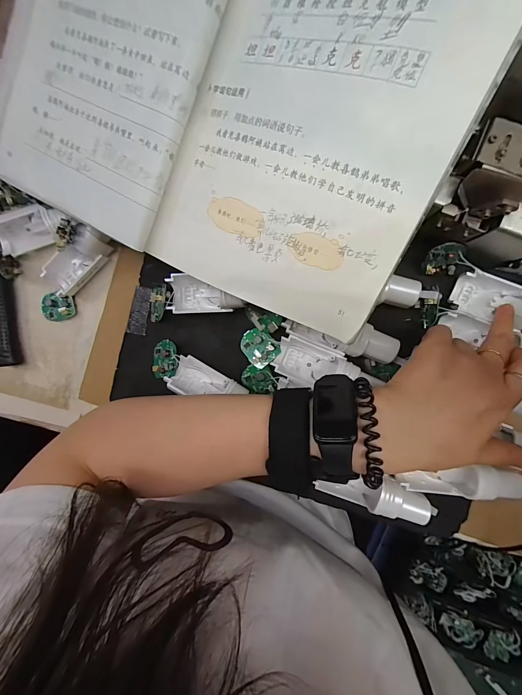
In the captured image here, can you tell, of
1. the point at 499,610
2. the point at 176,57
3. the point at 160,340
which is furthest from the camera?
the point at 499,610

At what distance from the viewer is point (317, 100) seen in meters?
0.17

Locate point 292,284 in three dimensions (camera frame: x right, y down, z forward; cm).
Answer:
(2.0, -4.1, 20.1)

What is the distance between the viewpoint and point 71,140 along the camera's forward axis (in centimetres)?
23.1

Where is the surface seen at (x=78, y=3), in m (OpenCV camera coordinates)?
(-0.125, -0.236, 0.215)

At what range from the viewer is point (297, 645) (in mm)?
185

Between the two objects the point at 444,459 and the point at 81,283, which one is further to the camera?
the point at 81,283

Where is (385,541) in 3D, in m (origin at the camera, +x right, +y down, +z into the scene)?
(0.258, 0.402, 0.648)

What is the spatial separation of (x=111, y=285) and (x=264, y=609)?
29.0 centimetres

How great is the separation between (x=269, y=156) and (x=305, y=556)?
0.27 m

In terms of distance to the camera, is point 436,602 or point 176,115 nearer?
point 176,115

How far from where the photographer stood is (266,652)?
0.577ft

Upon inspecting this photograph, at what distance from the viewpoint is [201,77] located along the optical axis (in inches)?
7.88

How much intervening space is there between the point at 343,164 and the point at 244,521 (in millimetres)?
253

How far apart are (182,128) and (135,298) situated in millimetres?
151

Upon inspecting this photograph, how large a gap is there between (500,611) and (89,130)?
0.96 m

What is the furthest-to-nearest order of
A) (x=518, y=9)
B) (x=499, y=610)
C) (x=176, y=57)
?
(x=499, y=610)
(x=176, y=57)
(x=518, y=9)

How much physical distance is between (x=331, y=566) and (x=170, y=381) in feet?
0.62

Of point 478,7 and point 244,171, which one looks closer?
point 478,7

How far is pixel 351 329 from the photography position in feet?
0.66

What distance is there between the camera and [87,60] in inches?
8.59

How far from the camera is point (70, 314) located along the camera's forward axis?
312 millimetres

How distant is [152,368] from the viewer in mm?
291
